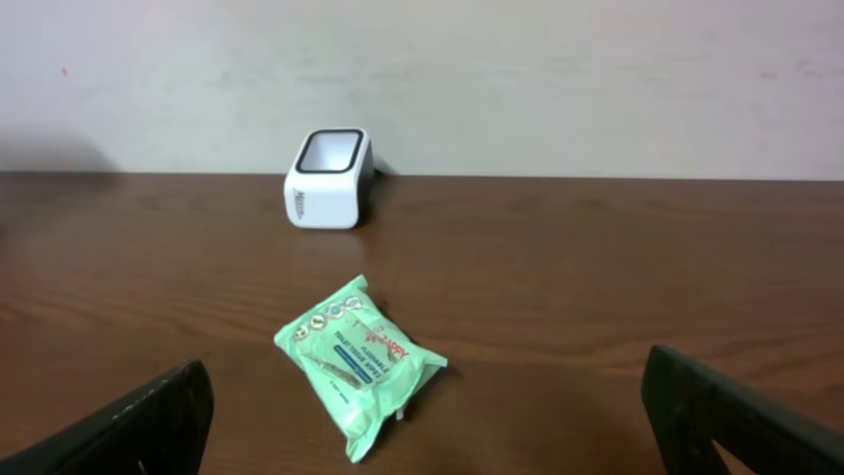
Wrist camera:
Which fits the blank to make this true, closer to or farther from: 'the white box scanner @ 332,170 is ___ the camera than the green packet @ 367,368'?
Farther from.

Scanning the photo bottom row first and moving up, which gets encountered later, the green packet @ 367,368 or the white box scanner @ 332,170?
The white box scanner.

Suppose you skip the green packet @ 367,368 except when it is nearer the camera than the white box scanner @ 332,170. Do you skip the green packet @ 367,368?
No.

